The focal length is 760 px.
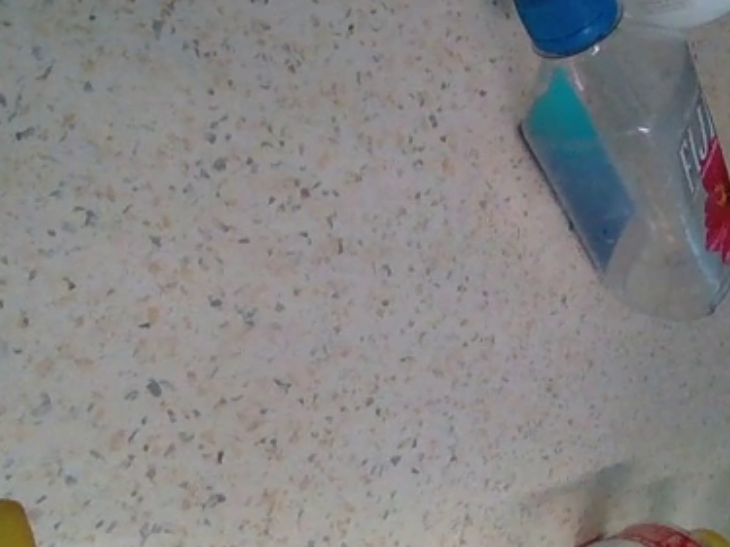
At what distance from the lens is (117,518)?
18.5 cm

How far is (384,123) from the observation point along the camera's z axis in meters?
0.233

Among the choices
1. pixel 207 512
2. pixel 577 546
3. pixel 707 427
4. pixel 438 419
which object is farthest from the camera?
pixel 707 427

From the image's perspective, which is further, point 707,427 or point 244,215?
point 707,427

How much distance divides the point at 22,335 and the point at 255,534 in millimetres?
90

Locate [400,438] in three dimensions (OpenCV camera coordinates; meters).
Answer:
(0.012, 0.056, 0.255)

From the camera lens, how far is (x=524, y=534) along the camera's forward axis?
1.042ft

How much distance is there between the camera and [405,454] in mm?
258

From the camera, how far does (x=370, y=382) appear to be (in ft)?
0.794

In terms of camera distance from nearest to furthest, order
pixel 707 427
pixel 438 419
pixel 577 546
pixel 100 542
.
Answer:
1. pixel 100 542
2. pixel 438 419
3. pixel 577 546
4. pixel 707 427

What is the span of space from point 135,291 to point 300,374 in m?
0.059

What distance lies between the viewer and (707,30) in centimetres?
39.0

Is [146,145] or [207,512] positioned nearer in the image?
[146,145]

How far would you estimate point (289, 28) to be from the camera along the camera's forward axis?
20.4 cm

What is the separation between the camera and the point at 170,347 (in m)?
0.190

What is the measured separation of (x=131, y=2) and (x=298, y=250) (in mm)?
77

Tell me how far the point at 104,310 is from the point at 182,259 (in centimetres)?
2.3

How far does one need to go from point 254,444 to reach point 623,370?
22.0 centimetres

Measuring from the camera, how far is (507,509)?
306 millimetres

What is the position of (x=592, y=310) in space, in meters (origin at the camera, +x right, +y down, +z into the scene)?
(0.102, 0.017, 0.337)

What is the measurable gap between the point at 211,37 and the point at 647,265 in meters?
0.193

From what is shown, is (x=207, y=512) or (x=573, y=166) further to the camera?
(x=573, y=166)

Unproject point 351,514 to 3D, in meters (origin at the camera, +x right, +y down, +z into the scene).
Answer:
(-0.004, 0.077, 0.242)
